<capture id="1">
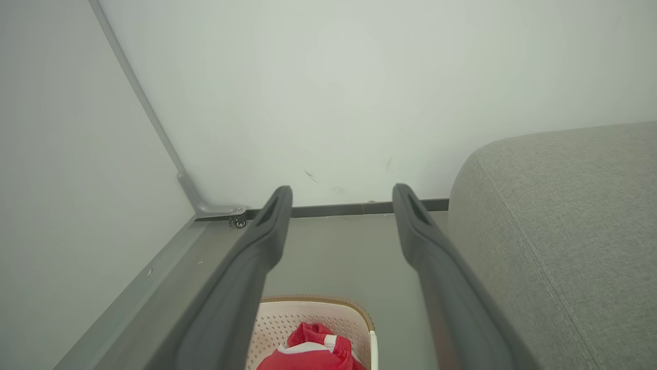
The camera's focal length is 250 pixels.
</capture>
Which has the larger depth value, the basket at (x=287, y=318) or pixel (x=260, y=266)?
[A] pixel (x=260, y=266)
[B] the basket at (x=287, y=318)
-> B
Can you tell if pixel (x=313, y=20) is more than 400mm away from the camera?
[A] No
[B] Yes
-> B
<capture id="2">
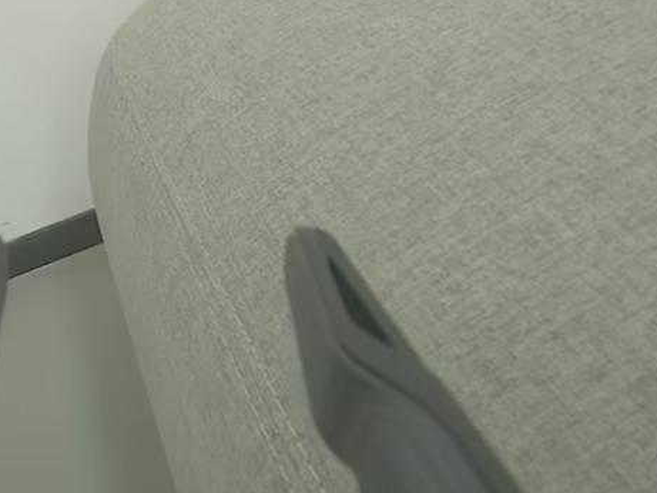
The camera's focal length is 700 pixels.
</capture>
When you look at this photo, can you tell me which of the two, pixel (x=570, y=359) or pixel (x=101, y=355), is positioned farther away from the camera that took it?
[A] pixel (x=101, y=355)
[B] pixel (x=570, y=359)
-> A
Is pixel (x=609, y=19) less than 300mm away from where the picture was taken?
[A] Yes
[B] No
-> A
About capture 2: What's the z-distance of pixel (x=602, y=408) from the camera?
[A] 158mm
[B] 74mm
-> A
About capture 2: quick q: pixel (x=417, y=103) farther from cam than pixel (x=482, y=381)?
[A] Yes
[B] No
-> A
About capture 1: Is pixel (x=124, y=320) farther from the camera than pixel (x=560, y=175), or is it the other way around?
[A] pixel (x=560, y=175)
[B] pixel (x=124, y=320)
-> B
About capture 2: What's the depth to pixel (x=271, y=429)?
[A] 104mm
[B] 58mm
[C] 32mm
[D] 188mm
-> D
